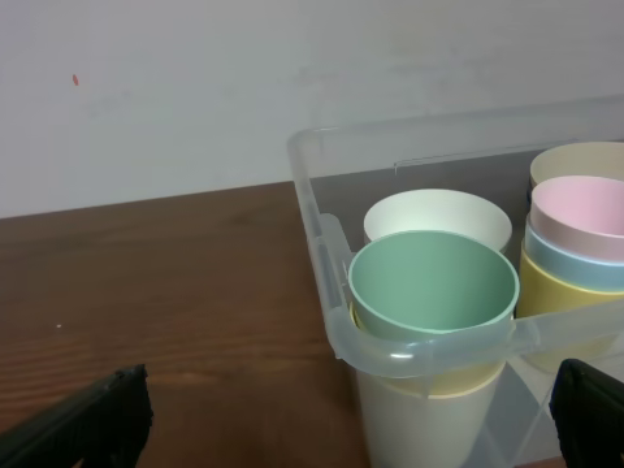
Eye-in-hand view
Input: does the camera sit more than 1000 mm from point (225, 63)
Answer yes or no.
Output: No.
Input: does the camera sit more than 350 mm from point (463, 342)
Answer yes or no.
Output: No.
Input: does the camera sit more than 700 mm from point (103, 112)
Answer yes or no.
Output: No.
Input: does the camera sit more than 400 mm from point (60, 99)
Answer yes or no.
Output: Yes.
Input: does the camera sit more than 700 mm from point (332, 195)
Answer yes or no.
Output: No.
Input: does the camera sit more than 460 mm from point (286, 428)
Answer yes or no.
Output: No.
